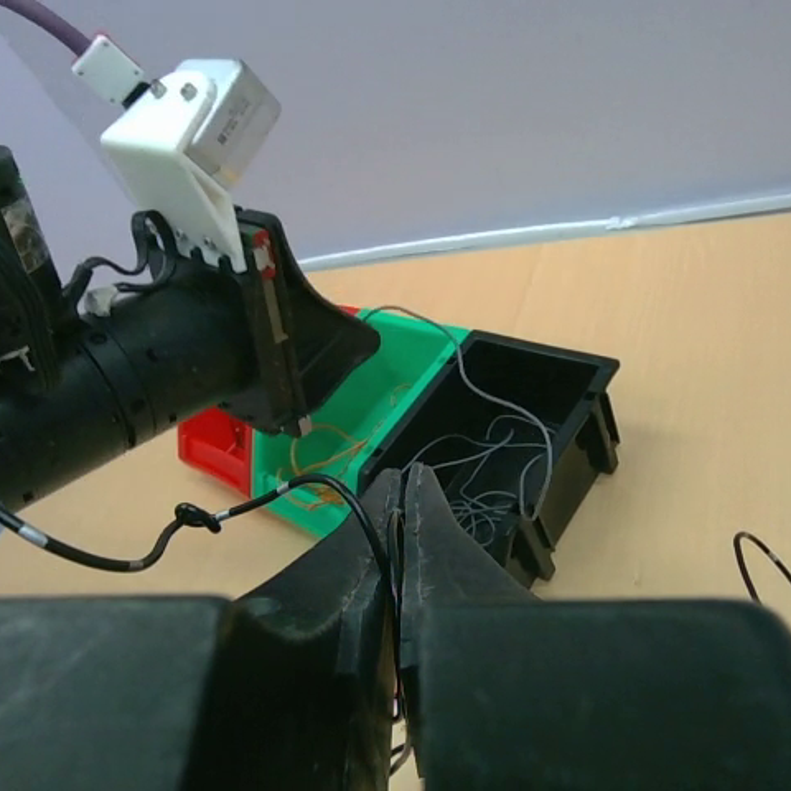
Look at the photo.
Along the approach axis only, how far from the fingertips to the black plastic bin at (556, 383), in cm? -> Roughly 21.9 centimeters.
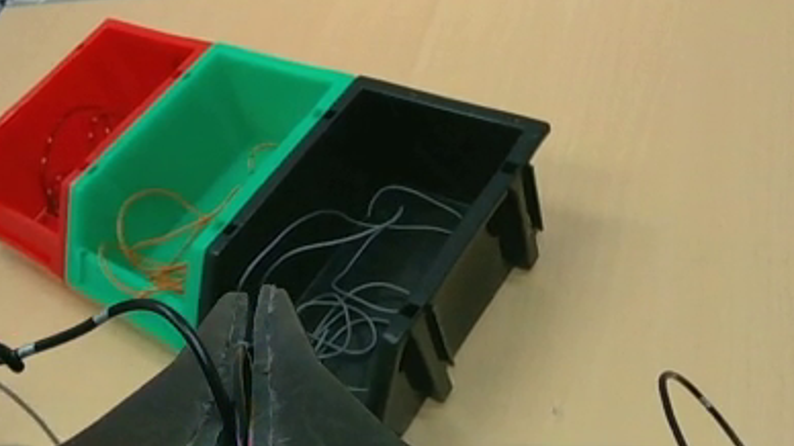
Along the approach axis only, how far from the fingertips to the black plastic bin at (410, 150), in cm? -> Roughly 24.5 centimeters.
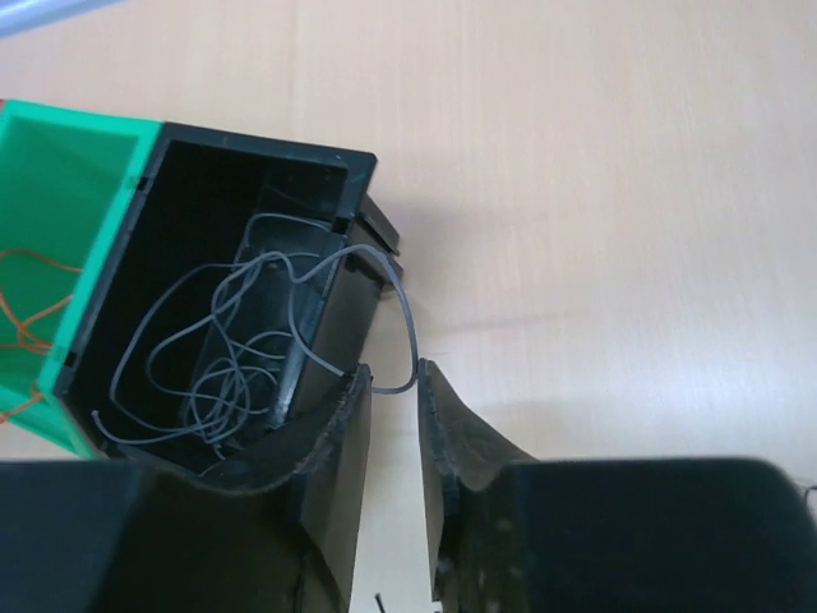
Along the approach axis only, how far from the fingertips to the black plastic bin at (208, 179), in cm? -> Roughly 15.0 centimeters.
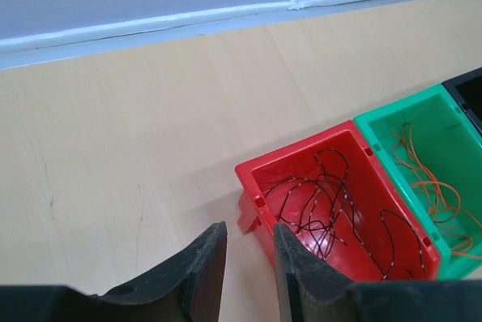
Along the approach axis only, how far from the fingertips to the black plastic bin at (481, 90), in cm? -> Roughly 23.9 centimeters.
